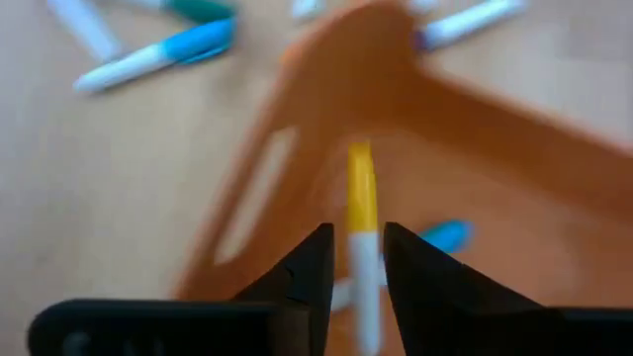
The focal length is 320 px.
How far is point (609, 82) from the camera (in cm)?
17.7
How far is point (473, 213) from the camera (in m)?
0.170
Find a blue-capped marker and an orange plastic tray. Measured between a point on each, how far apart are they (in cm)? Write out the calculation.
Blue-capped marker: at (203, 41), depth ~ 17.8 cm
Orange plastic tray: at (480, 162), depth ~ 17.3 cm
Gap across the image ~ 16.7 cm
Depth gap = 17.8 - 17.3 = 0.5 cm
Total distance = sqrt(gap across the image**2 + depth gap**2) = sqrt(16.7**2 + 0.5**2) = 16.7 cm
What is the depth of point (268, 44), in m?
0.189
